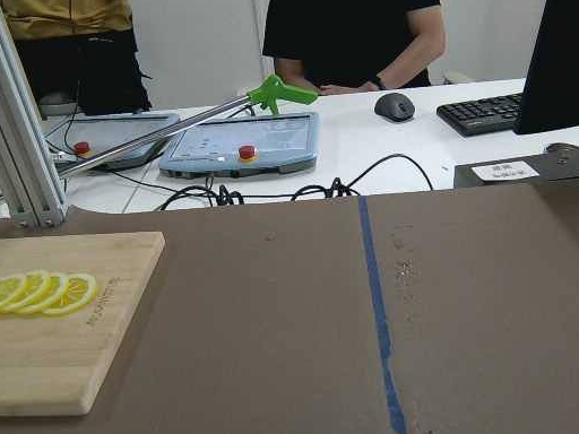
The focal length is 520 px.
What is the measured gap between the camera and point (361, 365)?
1.386ft

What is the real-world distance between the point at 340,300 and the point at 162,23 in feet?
7.33

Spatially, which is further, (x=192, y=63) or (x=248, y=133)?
(x=192, y=63)

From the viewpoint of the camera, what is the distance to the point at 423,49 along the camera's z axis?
1.45 meters

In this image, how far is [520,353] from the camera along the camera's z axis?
0.42 m

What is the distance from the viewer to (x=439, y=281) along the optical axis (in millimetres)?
501

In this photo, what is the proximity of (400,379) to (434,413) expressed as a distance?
0.127 feet

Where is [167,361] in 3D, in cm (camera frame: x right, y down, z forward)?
(-10.4, 12.4, 44.8)

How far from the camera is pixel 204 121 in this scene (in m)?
1.07

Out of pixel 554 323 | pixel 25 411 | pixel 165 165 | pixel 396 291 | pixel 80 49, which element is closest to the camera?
pixel 25 411

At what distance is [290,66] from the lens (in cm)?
157.3

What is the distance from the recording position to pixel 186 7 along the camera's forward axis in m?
2.38

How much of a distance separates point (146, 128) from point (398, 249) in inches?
30.28

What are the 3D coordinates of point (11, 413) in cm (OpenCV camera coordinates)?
(-21.8, 15.4, 40.9)

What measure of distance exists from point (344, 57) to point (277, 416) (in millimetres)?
1289

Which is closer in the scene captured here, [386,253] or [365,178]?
[386,253]

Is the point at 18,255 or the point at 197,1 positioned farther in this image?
the point at 197,1

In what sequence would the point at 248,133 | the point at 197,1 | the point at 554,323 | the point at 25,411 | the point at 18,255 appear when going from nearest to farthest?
1. the point at 25,411
2. the point at 554,323
3. the point at 18,255
4. the point at 248,133
5. the point at 197,1

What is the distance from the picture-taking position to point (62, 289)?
506mm

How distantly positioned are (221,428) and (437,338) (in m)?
0.19

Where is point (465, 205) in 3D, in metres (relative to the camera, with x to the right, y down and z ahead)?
(0.208, -0.014, 0.616)

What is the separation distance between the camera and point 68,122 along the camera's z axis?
1.23m

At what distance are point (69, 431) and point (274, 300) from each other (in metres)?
0.20
